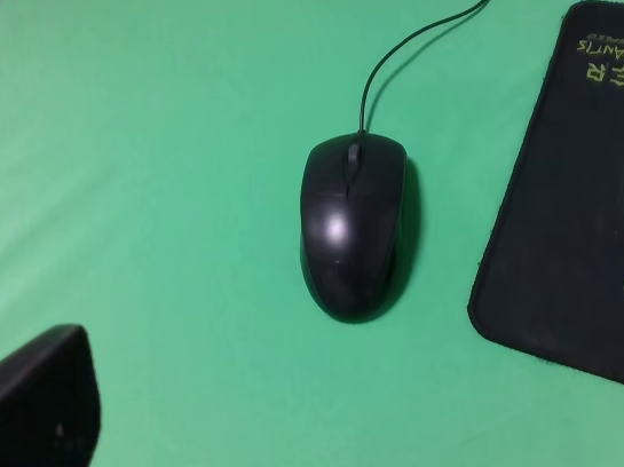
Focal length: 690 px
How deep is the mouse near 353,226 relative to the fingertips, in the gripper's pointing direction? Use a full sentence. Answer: The forward offset of the mouse near 353,226 from the gripper's fingertips along the approach axis is 221 millimeters.
